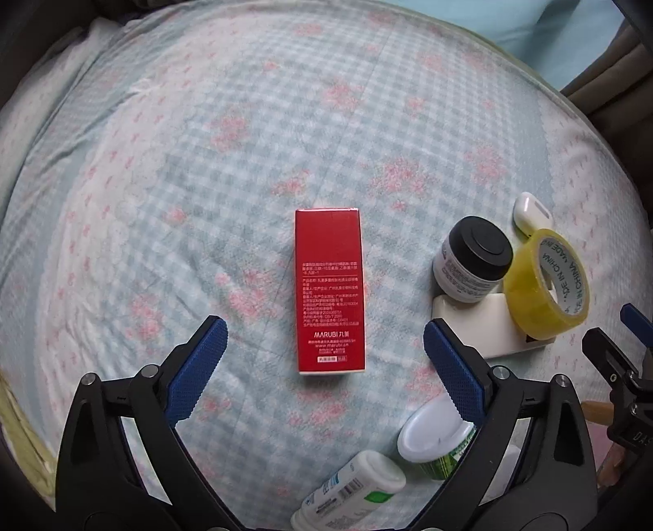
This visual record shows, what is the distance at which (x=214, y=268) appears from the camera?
0.18 metres

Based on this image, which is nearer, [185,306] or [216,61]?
[185,306]

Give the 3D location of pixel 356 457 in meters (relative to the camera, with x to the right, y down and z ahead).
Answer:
(0.024, 0.167, 0.151)

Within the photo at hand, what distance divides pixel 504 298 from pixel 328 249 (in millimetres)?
158

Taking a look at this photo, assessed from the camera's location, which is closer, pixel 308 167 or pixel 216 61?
pixel 308 167

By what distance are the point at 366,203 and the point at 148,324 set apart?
214 mm

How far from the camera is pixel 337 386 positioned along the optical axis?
0.17m

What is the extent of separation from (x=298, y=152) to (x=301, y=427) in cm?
22.7

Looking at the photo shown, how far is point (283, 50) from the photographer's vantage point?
0.24 metres

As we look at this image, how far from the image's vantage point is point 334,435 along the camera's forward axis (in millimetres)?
160

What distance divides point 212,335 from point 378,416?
148 millimetres

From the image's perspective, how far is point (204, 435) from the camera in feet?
0.50

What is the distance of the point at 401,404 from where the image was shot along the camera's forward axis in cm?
16.8

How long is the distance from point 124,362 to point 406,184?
30.7 cm

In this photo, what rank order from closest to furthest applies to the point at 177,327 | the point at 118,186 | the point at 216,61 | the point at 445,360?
the point at 445,360 → the point at 177,327 → the point at 118,186 → the point at 216,61

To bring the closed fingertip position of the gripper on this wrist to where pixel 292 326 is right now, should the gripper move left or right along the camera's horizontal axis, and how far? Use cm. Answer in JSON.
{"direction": "left", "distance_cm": 2.5}

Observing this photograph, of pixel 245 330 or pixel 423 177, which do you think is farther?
pixel 423 177

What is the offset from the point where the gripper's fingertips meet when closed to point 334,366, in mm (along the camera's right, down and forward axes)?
(5, 35, 10)

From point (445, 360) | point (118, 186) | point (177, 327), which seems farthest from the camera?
point (118, 186)

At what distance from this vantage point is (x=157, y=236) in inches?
7.42

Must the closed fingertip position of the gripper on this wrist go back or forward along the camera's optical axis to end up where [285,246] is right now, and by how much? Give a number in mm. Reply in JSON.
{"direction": "forward", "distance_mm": 59}

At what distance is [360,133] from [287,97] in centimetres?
8.6

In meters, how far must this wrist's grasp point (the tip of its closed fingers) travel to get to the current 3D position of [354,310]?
0.02

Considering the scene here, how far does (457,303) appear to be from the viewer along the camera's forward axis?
0.569 ft

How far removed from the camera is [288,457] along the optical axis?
15.3cm

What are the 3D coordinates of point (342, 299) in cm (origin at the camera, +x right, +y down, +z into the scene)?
(0.9, 2.9, 14.8)

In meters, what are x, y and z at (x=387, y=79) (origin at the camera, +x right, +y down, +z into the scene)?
(0.068, -0.193, 0.231)
